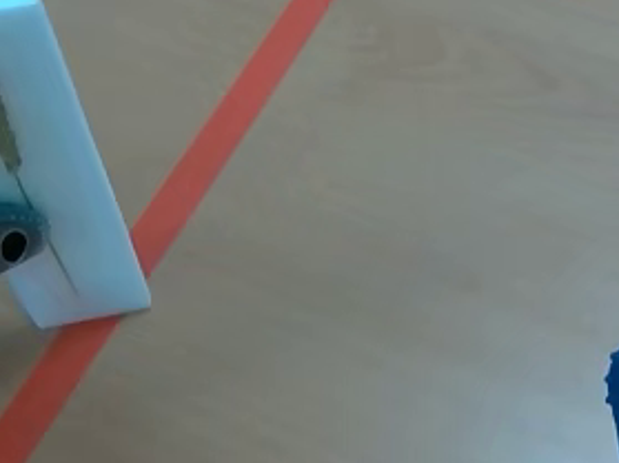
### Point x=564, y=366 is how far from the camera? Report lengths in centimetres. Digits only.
32.6

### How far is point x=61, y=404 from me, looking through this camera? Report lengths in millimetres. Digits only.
336

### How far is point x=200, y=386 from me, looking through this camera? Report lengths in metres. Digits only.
0.335

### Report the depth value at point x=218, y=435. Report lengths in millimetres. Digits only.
322

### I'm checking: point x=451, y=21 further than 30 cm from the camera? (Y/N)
Y.

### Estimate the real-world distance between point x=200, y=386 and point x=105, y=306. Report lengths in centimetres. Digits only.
5.1

